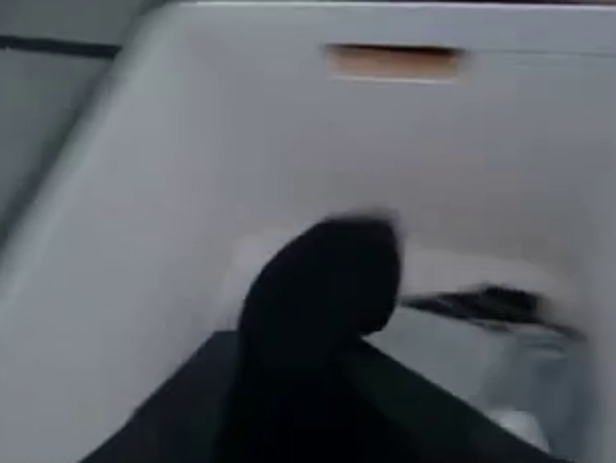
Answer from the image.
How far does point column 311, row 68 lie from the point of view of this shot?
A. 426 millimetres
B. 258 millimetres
A. 426 millimetres

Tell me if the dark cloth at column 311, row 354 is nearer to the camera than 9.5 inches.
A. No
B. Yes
B. Yes

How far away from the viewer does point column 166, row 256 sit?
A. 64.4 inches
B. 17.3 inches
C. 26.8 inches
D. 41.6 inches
B. 17.3 inches

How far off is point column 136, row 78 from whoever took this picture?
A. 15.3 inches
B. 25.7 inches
A. 15.3 inches

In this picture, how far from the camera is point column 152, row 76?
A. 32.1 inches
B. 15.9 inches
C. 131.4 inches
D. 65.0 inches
B. 15.9 inches

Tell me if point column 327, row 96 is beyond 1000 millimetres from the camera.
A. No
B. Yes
A. No

